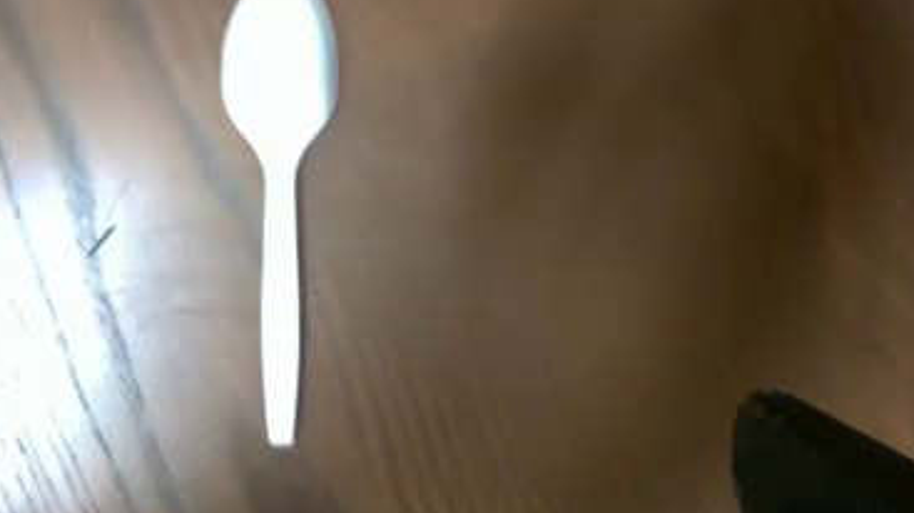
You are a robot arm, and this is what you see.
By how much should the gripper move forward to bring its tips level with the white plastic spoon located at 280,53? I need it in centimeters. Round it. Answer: 20
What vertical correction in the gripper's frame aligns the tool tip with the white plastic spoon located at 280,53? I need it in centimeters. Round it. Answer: 2 down
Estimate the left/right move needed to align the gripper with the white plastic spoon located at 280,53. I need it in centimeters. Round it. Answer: 2 to the left
